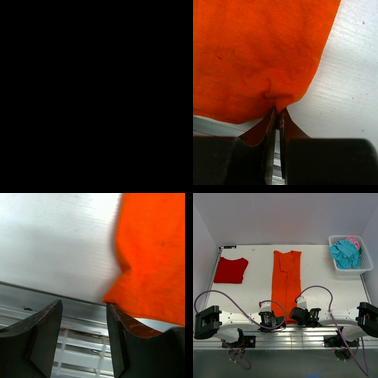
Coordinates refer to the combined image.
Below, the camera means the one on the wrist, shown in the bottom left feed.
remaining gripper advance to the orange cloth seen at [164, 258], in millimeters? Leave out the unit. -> 30
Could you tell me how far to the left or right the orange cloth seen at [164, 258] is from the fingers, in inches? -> 3.0 to the right
